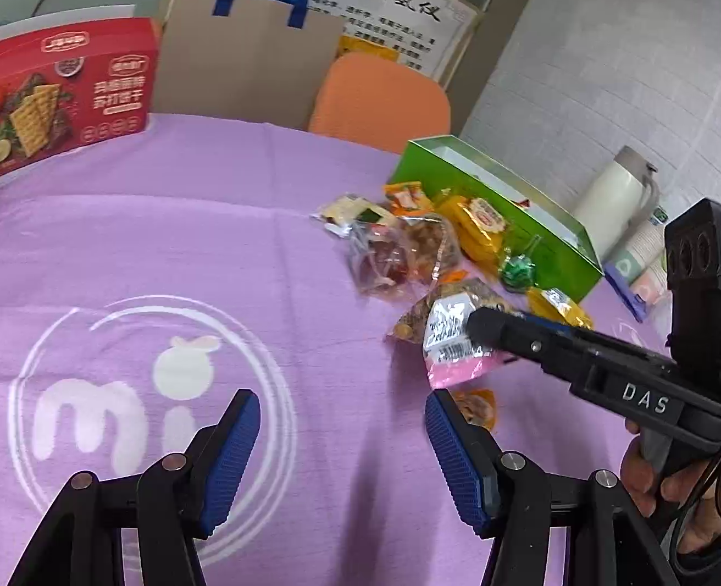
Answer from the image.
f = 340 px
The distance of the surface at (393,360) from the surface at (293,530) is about 12.0 centimeters.
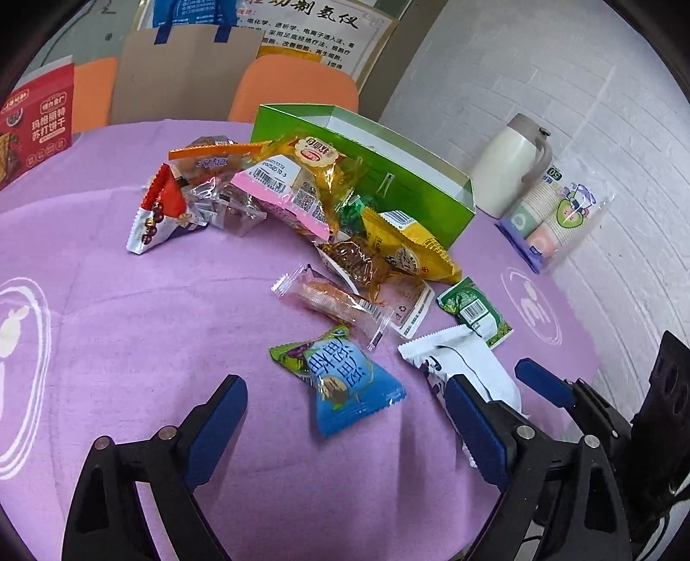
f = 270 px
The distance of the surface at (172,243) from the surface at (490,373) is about 24.3 centimeters.
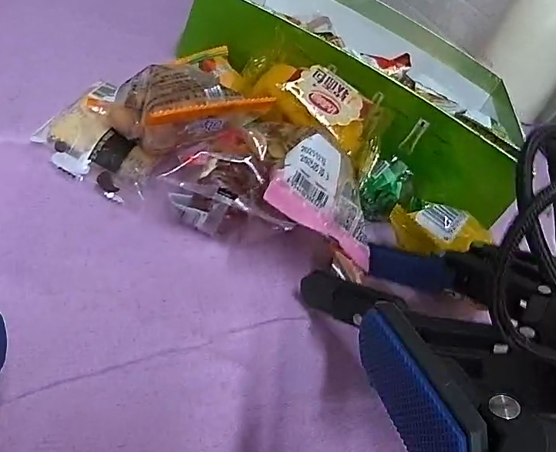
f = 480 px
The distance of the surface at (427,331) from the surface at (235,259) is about 10.5 centimeters.
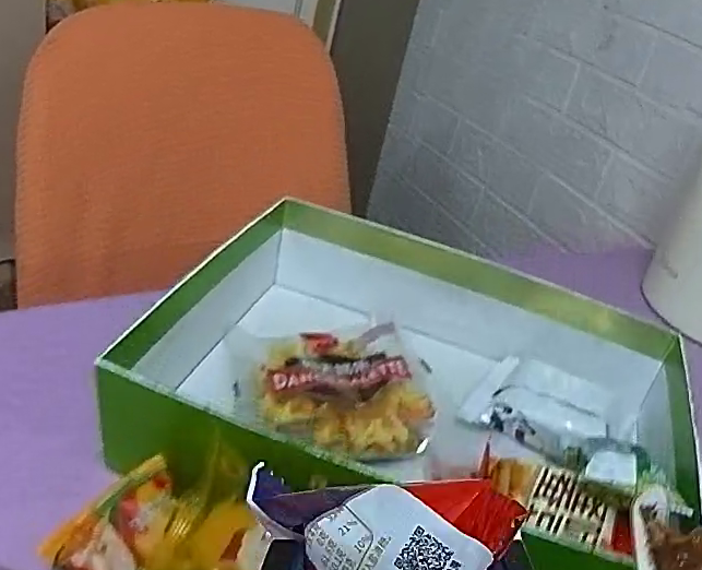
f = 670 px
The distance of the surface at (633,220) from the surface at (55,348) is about 61.9 centimeters.
